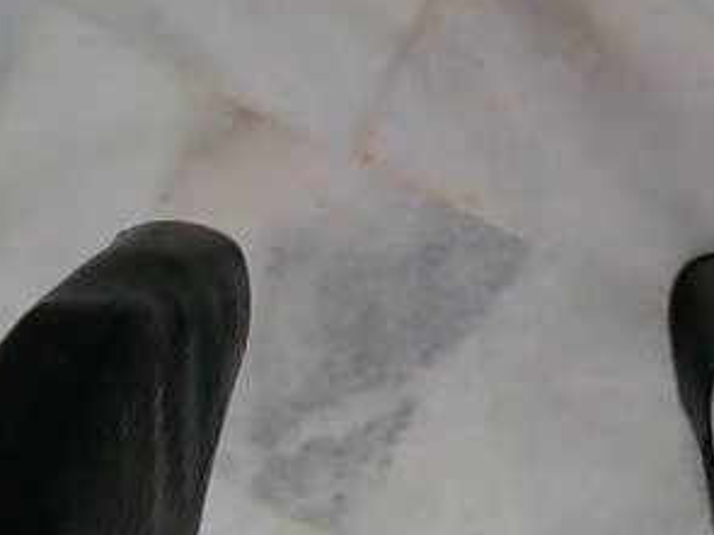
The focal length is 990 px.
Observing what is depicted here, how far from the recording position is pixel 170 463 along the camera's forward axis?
80mm

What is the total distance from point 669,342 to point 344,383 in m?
0.22

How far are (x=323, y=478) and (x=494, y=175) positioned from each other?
9.26 inches

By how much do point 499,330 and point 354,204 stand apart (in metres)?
0.13

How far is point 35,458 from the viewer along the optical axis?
65mm

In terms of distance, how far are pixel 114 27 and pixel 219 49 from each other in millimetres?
79

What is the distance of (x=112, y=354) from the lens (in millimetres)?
74

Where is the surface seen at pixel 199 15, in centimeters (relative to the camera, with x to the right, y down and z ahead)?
(-10.5, -17.1, 68.4)

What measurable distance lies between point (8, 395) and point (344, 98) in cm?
60.0

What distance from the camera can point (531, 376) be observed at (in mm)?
635

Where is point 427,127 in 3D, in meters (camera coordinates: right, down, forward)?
(0.046, -0.091, 0.641)

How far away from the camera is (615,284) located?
61.3cm

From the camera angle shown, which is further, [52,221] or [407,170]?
[52,221]

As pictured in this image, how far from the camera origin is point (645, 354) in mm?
611

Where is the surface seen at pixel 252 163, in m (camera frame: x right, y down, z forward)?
(-0.068, -0.070, 0.682)

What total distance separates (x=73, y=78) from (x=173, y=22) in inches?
3.32

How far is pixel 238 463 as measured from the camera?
70.5 centimetres

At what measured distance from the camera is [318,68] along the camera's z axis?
661mm

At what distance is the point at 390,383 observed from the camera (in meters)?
0.67
